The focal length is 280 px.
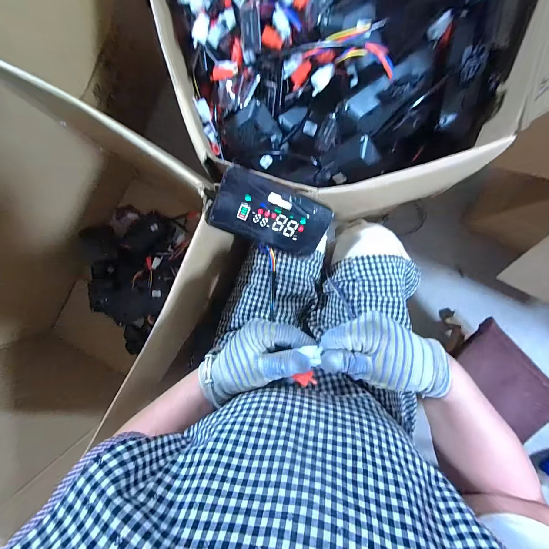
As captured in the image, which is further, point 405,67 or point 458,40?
point 458,40

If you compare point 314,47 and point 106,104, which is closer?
point 314,47

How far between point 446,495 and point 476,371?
0.620 m

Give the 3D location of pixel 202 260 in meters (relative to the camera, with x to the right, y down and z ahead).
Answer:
(-0.112, -0.022, 0.428)

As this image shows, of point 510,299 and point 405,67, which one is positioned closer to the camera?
point 405,67

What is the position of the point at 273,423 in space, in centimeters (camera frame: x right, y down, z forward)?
(-0.1, 14.0, 26.1)

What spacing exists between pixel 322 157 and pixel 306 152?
0.057m

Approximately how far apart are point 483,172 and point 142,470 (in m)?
0.875

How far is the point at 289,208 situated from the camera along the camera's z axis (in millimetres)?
385

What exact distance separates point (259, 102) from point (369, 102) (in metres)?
0.177

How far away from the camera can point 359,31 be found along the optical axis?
0.379 meters

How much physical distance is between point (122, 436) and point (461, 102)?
0.594 metres

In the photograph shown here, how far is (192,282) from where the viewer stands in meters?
0.433

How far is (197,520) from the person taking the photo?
196mm

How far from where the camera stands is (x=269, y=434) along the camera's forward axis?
25.1cm

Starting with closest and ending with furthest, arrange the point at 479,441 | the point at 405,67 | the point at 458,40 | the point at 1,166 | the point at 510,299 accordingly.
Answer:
the point at 479,441 → the point at 405,67 → the point at 458,40 → the point at 1,166 → the point at 510,299

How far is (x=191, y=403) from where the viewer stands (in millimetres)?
330

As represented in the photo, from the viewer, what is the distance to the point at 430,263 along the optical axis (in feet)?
2.812

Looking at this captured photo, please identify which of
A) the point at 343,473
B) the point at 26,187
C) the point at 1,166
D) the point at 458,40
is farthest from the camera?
the point at 26,187

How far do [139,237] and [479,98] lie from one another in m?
0.846

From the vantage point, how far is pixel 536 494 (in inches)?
11.51

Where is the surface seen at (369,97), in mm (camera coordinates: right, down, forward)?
(128, -238, 374)

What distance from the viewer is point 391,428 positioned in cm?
28.5
